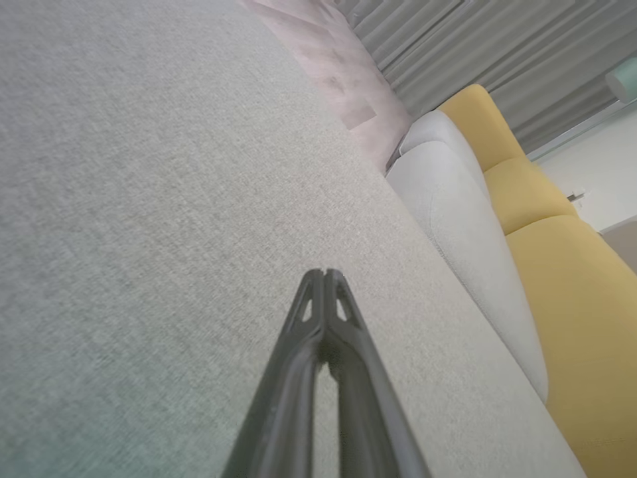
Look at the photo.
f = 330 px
[request] What's the z-distance of point (495,84) from the camera (feet)? Roughly is fine. Write numbers in words.
[reply] Ten feet
[request] Estimate how far point (591,107) lies from point (432,340) in the physical scene. (in feet) Roughly is fine. Write numbers in words.
[reply] Thirteen feet
[request] Is it the case that point (432,340) is closer to the camera than point (530,171)? Answer yes or no.
[reply] Yes
[request] Kindly provide the distance between point (537,138) and point (530,171). (in feet) Roughly is fine. Write numbers in words.
[reply] Five feet
[request] When you look at this photo, can you tell me which of the two, point (90,454) or point (426,127), is positioned farther away from the camera that took it?
[reply] Point (426,127)
[request] What depth does the camera see point (537,138) at (feet)? Roughly is fine. Write numbers in words.
[reply] Ten feet
